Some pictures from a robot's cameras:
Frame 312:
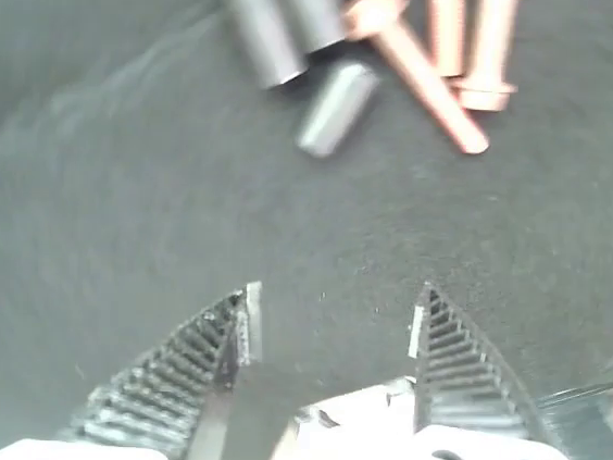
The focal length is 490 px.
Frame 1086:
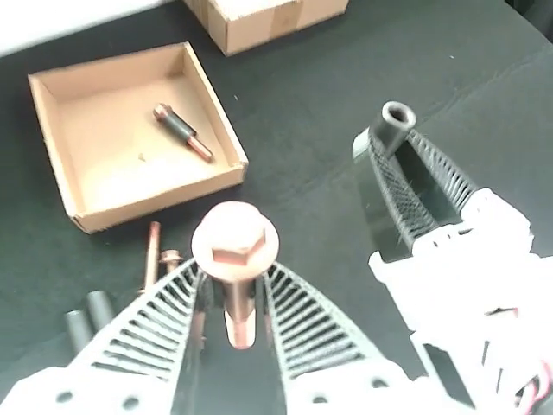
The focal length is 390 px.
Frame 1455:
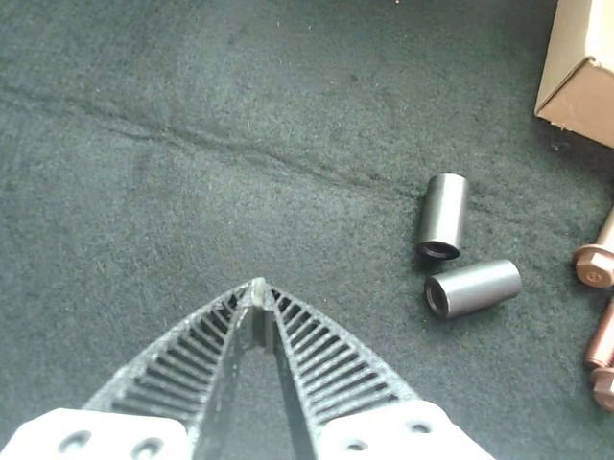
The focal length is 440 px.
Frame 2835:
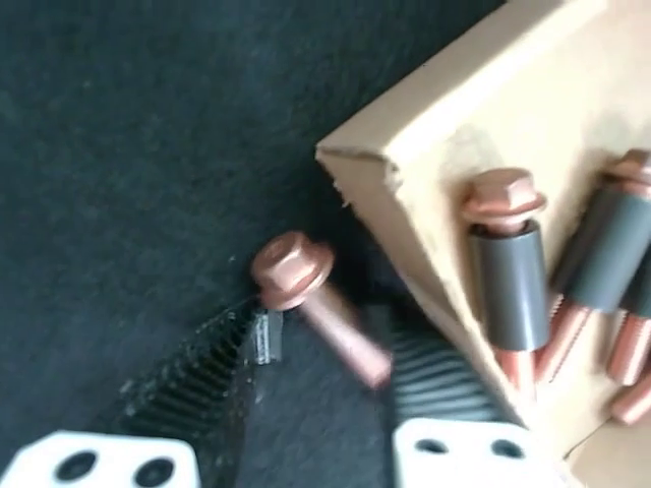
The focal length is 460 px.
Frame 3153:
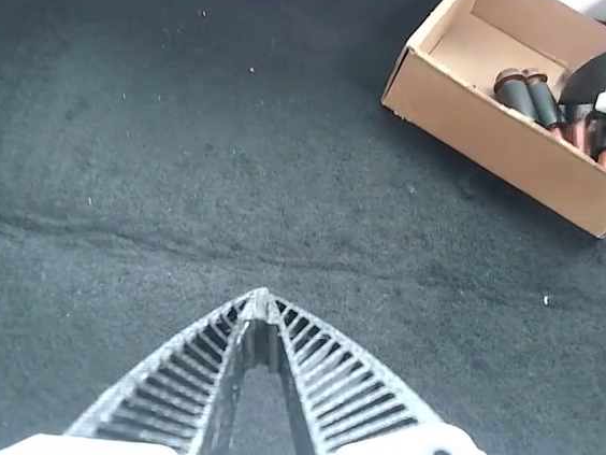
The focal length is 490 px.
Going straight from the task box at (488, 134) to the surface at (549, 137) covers 3.1 cm.
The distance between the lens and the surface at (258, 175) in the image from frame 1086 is 41.3 cm.
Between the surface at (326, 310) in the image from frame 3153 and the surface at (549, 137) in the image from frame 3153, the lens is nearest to the surface at (326, 310) in the image from frame 3153.
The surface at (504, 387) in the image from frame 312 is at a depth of 9.1 cm.
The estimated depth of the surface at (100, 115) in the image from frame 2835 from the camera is 11.0 cm.
